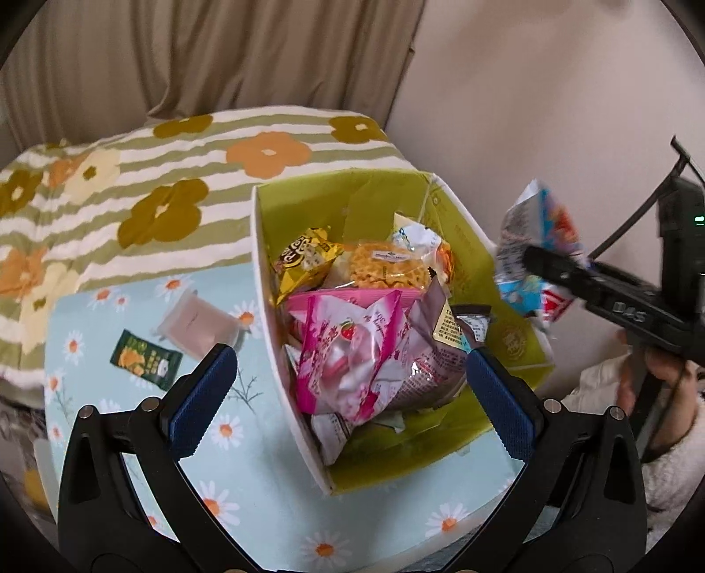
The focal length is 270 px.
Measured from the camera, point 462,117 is 895 millimetres away.
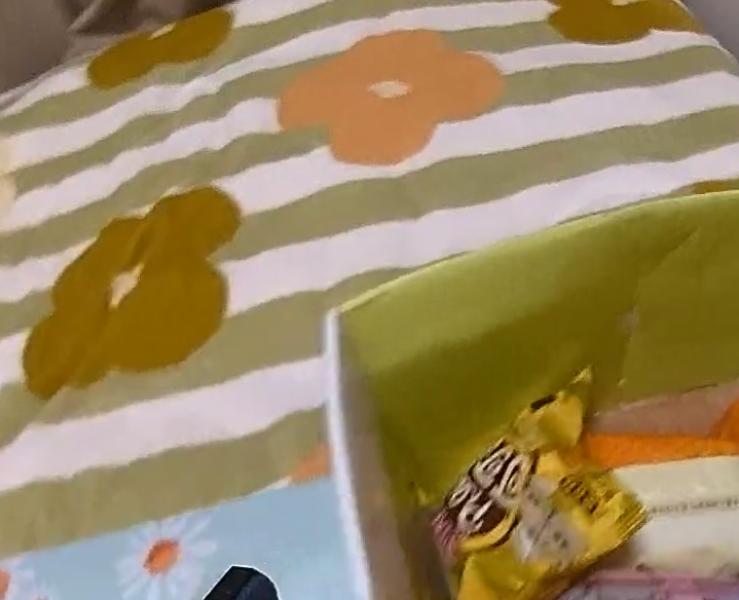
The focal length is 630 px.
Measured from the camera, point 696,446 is 239 millimetres away.
